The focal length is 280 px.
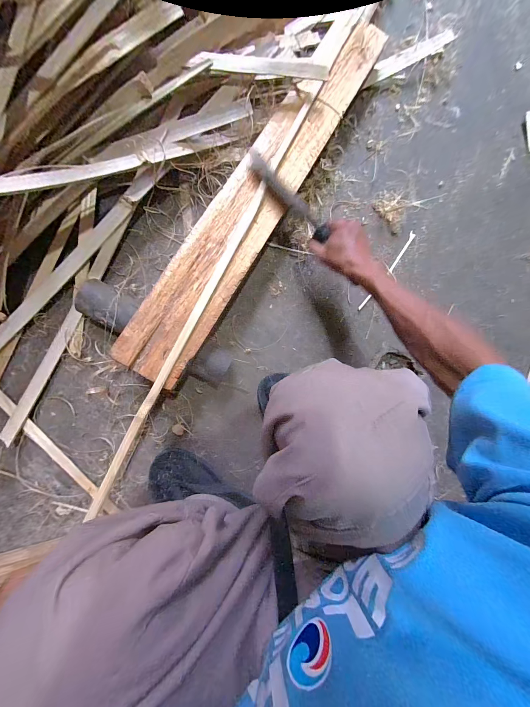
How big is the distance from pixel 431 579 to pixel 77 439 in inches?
23.03

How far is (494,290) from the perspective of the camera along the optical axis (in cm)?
69.7

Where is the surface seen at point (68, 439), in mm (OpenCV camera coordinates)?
(-376, 165, 529)

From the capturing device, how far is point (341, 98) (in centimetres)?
53.9

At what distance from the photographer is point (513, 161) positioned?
0.690 m

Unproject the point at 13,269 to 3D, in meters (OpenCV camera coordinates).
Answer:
(-0.431, -0.145, 0.473)

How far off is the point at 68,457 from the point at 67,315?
0.268 metres

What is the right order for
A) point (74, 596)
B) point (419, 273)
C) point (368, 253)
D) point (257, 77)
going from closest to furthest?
point (74, 596) < point (368, 253) < point (257, 77) < point (419, 273)

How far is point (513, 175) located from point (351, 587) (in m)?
0.959

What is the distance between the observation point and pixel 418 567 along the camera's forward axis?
0.193 meters

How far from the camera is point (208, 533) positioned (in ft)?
0.770

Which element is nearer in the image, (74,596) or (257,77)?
(74,596)

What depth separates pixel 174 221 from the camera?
0.548 meters

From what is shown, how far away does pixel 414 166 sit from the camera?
2.114ft

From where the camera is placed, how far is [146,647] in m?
0.161

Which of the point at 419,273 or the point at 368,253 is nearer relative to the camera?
the point at 368,253

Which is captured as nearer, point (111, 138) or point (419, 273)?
point (111, 138)

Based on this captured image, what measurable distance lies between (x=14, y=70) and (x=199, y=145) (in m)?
0.250

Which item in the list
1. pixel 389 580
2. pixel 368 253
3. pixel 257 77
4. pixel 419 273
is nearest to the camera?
pixel 389 580

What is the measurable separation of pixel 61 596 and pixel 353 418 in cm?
19.7

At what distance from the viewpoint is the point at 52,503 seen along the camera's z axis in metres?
0.525

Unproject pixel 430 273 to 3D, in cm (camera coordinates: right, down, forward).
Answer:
(39.8, -19.2, 66.3)

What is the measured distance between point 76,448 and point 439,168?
100.6 centimetres
